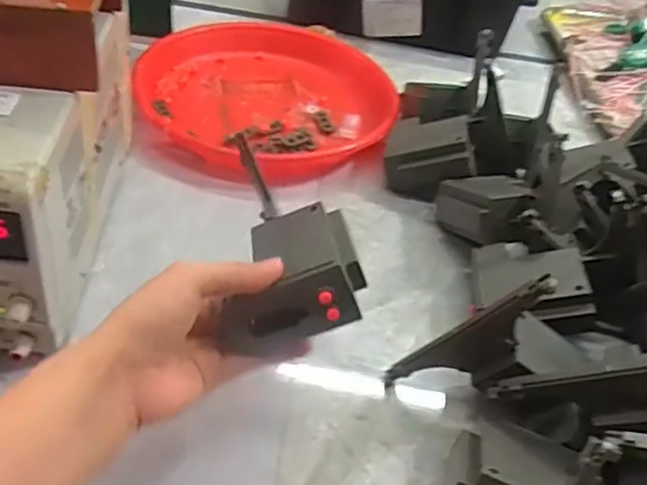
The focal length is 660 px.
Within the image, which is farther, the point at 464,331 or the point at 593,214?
the point at 593,214

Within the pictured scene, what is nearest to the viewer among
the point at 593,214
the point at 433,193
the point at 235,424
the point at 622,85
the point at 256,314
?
the point at 256,314

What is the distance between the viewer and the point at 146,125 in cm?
63.5

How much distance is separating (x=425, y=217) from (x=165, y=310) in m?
0.347

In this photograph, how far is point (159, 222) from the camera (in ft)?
1.831

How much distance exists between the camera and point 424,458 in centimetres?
43.4

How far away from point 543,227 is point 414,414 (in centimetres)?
17.2

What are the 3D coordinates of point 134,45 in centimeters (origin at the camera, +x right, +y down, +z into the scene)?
(-20.6, -21.4, 70.0)

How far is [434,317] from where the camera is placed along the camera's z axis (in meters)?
0.532

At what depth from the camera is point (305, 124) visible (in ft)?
2.313

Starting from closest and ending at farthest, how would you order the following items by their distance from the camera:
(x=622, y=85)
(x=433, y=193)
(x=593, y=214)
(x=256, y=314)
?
1. (x=256, y=314)
2. (x=593, y=214)
3. (x=433, y=193)
4. (x=622, y=85)

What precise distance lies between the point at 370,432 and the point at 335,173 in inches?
11.36

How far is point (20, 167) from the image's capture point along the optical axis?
1.130 ft

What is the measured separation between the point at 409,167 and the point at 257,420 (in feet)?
0.959

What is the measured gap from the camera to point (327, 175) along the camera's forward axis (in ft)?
2.128

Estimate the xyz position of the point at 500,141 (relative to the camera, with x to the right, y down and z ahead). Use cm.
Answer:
(16.1, -9.3, 63.3)

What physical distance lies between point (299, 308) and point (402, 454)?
141 mm

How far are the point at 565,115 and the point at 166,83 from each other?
46.3cm

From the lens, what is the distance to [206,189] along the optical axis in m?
0.613

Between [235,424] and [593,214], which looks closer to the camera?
[235,424]

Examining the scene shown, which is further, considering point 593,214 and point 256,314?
point 593,214

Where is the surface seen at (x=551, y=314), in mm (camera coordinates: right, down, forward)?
(156, 50, 478)

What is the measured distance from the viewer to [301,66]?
79.0cm
